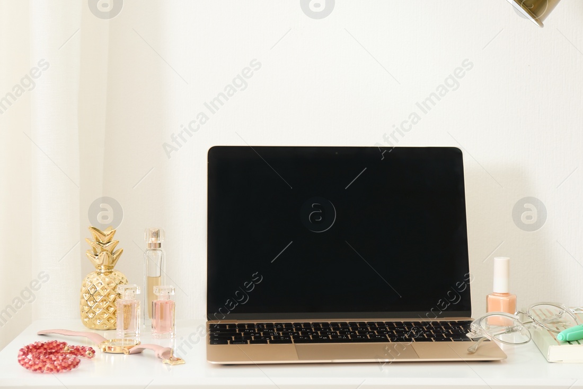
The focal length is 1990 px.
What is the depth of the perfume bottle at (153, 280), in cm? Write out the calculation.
Endpoints: (152, 228), (150, 319)
Real size ≈ 9.6 cm
Apparent size = sqrt((152 - 150)^2 + (319 - 228)^2) = 91 px
Depth = focal length * real size / apparent size = 1990 * 9.6 / 91 = 209.9 cm
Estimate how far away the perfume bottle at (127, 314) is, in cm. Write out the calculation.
Endpoints: (134, 284), (133, 344)
Real size ≈ 6.1 cm
Apparent size = sqrt((134 - 133)^2 + (344 - 284)^2) = 60 px
Depth = focal length * real size / apparent size = 1990 * 6.1 / 60 = 202.3 cm
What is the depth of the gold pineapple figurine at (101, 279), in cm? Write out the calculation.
Endpoints: (110, 227), (99, 329)
Real size ≈ 10.8 cm
Apparent size = sqrt((110 - 99)^2 + (329 - 227)^2) = 103 px
Depth = focal length * real size / apparent size = 1990 * 10.8 / 103 = 208.7 cm
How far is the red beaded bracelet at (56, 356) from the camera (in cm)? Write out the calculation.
Endpoints: (17, 356), (94, 356)
Real size ≈ 7.5 cm
Apparent size = 94 - 17 = 77 px
Depth = focal length * real size / apparent size = 1990 * 7.5 / 77 = 193.8 cm
